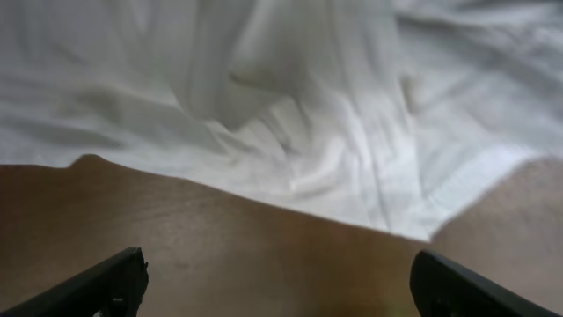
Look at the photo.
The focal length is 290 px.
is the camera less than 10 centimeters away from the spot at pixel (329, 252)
no
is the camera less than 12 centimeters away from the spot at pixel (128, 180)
no
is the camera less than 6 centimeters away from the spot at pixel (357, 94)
no
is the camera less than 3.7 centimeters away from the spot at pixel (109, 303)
no
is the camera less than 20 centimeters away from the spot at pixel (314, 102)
yes
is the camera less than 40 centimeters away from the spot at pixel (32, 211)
yes
